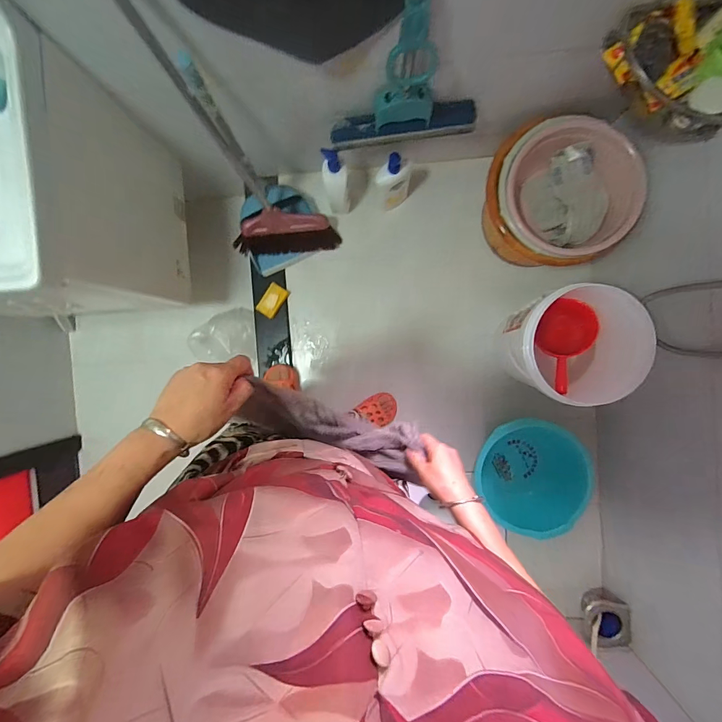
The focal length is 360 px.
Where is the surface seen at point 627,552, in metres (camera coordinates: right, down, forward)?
(0.820, 0.591, 1.117)

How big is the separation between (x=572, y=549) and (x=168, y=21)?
1829 millimetres

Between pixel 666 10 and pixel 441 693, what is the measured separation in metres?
1.115

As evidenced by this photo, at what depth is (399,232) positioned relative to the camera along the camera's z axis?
3.947 feet

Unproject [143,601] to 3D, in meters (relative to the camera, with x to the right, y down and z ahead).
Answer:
(-0.100, 0.111, 0.166)

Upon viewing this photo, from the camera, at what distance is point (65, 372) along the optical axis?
1351 mm

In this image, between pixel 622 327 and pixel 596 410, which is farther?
pixel 596 410

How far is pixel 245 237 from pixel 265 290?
0.179 meters

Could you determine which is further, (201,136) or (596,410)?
(596,410)

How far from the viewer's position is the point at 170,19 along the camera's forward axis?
63.5 centimetres

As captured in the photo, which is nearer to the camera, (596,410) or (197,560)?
(197,560)

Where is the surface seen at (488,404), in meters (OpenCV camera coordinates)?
(0.414, 0.142, 1.182)

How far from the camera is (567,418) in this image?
129.3 cm

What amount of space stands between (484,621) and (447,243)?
1.139m

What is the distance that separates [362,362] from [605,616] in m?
1.107

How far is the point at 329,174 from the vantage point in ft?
3.282

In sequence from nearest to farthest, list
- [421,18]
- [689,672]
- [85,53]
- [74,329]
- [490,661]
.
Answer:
[490,661] < [421,18] < [85,53] < [689,672] < [74,329]

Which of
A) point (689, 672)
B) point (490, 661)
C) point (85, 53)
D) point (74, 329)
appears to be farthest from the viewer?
point (74, 329)

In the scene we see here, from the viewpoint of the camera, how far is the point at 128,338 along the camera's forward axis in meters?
1.448

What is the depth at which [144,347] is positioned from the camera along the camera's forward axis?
138.8cm

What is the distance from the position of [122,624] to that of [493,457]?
121.9 centimetres

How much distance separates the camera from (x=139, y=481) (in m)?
0.323

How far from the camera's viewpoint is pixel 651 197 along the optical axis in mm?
909
